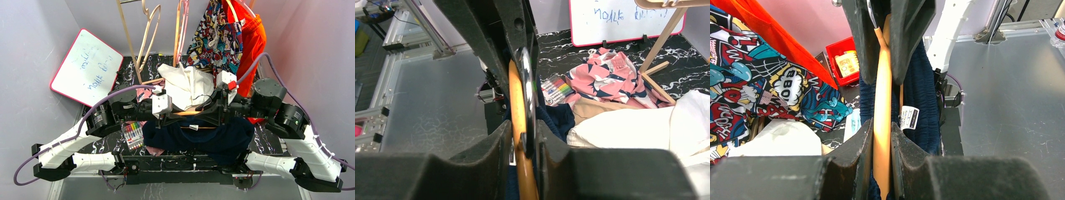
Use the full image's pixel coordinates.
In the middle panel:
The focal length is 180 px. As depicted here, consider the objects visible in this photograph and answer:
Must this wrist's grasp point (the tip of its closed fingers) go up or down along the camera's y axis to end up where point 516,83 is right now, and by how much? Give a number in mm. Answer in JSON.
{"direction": "up", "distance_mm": 34}

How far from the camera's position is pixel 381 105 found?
0.686 metres

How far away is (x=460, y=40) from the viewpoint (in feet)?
2.714

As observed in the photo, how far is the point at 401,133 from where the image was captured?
0.642m

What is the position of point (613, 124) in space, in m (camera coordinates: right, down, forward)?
(0.230, 0.064, 0.512)

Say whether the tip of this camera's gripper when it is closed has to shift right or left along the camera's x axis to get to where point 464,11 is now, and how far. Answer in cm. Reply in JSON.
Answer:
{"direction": "left", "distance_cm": 4.4}

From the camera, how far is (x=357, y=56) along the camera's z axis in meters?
2.030

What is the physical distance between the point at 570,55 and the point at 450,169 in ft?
2.463

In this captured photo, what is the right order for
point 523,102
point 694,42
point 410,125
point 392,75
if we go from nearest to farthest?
1. point 523,102
2. point 410,125
3. point 694,42
4. point 392,75

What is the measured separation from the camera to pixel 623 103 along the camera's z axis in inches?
22.99

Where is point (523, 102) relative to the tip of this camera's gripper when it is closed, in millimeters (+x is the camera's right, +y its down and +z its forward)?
(0, -17, 0)

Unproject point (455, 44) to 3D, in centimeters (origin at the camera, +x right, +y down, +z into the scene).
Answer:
(-36.1, -26.7, 84.1)

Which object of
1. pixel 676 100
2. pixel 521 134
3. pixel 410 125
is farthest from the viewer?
pixel 410 125

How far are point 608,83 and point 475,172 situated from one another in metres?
0.609

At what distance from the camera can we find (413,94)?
72.7cm

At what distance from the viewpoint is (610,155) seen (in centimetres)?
3.3

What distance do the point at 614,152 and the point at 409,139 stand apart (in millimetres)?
751

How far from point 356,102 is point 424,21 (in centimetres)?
164.2

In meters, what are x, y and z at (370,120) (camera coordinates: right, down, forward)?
(-0.613, 0.072, 0.680)

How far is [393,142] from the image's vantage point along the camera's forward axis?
2.063 ft

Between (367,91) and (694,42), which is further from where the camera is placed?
(367,91)

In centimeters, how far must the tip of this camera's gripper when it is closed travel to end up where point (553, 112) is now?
40.0

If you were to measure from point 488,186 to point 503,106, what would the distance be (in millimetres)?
584

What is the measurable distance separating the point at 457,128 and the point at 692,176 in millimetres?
676

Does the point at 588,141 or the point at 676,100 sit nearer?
the point at 588,141

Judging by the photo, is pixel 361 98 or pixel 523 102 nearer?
pixel 523 102

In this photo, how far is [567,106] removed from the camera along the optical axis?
557 mm
